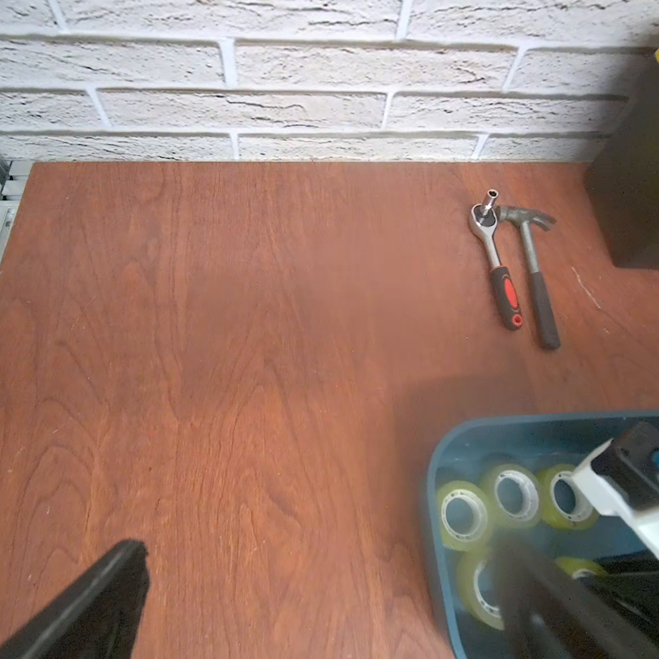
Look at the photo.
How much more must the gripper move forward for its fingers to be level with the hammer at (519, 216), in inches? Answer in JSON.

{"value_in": 15.0}

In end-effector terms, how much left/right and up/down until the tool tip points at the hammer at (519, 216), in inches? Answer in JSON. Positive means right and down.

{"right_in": 8.9, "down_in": -0.4}

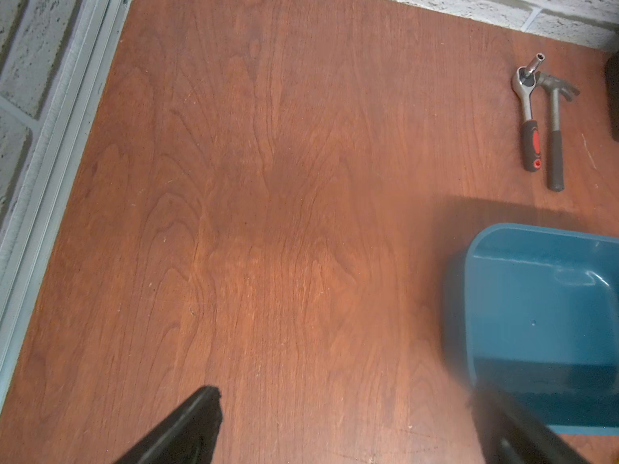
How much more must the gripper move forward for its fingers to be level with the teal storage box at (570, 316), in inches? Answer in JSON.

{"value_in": 7.1}

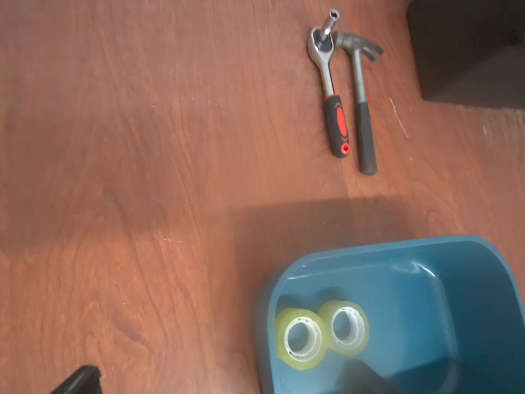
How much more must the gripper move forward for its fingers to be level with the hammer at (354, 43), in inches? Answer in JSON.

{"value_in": 12.4}

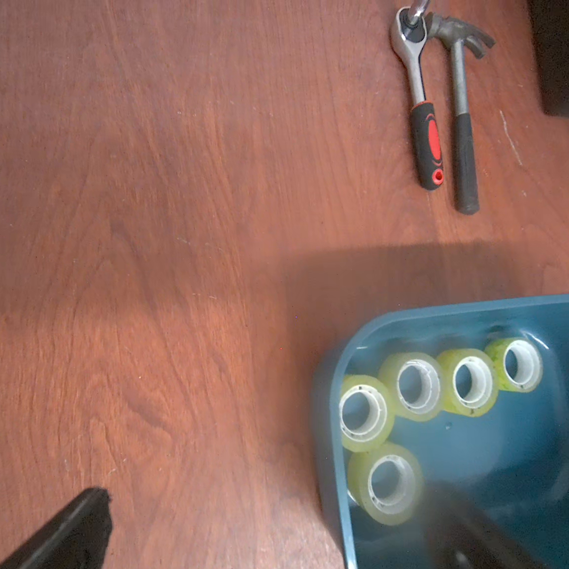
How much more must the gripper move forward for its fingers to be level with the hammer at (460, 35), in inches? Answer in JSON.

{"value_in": 11.9}

